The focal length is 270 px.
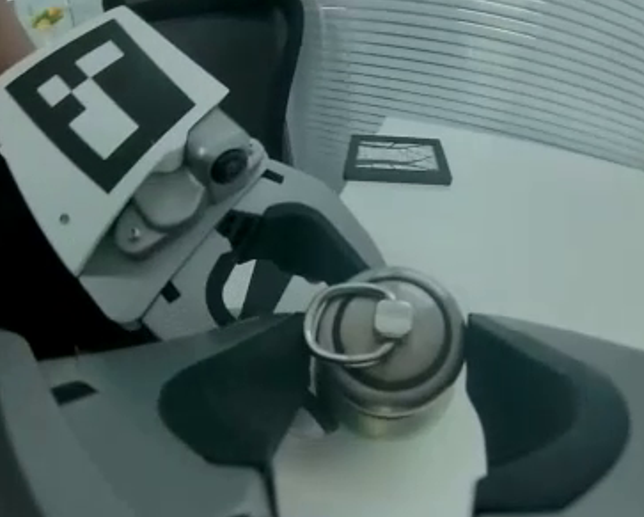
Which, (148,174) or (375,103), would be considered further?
(375,103)

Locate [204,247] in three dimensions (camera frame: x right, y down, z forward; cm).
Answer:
(-5.2, -0.3, 12.1)

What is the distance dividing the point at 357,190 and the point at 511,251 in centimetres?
21.2

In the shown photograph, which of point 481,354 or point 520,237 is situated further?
point 520,237

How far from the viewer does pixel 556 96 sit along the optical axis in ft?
1.00

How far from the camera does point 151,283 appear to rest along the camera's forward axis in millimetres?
106

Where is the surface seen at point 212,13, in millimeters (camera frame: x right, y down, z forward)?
(-246, -443, 380)

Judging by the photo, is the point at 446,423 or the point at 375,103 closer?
the point at 446,423

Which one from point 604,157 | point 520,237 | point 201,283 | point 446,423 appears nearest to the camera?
point 201,283

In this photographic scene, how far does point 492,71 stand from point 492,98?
53 millimetres

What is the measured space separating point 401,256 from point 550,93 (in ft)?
1.41

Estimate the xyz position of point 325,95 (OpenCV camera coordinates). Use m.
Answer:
(-0.006, -0.361, 0.531)

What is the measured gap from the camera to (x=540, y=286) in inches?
9.17

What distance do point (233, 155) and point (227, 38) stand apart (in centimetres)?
49.1

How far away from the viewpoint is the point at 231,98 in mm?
472

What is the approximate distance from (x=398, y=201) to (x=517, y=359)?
0.960 feet

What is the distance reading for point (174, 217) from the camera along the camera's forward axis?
0.11 m

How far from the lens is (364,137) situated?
0.41 meters

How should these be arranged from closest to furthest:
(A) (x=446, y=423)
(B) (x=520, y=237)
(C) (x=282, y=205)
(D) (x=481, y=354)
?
1. (D) (x=481, y=354)
2. (C) (x=282, y=205)
3. (A) (x=446, y=423)
4. (B) (x=520, y=237)

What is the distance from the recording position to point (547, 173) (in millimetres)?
328

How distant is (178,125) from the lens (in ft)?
0.32

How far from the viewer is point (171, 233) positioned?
0.11 m

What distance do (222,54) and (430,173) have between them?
1.496ft
